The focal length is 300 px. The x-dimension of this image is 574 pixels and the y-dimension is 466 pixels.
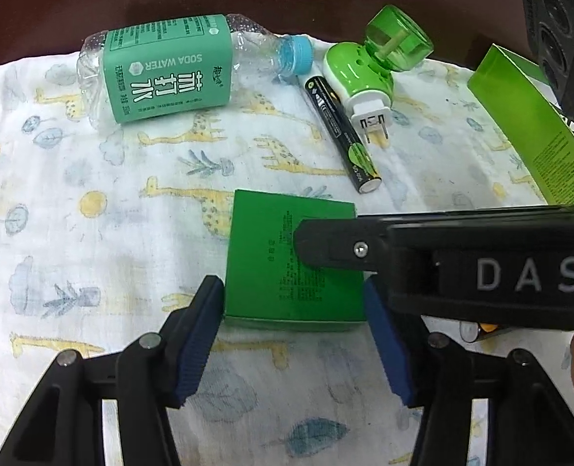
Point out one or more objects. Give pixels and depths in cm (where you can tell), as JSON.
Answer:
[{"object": "soda water bottle", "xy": [169, 69]}, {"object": "green plug-in vaporizer", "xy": [376, 66], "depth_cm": 17.6}, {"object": "small green box", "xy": [270, 263], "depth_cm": 11.9}, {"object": "giraffe-print cloth", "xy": [50, 229], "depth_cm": 12.4}, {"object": "black battery", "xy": [344, 133], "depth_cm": 17.3}, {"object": "open green carton", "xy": [538, 130], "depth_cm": 20.5}]

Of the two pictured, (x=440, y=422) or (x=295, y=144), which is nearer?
(x=440, y=422)

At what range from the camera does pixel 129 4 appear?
142 millimetres

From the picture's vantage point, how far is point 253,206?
129 millimetres

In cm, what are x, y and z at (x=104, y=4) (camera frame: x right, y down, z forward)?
(-13.0, -15.3, 13.4)

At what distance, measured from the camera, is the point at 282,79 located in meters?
0.199

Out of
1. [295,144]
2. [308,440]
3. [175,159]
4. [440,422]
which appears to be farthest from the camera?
[295,144]

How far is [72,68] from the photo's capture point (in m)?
0.150

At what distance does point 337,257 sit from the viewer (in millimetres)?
103

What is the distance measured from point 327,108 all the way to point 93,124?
0.156m

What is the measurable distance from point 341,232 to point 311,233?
1.5 cm

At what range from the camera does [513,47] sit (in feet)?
0.798

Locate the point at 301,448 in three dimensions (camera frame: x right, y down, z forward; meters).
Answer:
(0.005, 0.090, 0.102)

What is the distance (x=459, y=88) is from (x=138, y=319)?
0.362 metres

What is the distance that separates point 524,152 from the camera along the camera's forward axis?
22.9 centimetres

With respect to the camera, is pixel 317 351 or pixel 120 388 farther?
pixel 317 351

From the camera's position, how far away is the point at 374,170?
0.162m

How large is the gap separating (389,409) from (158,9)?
275 millimetres
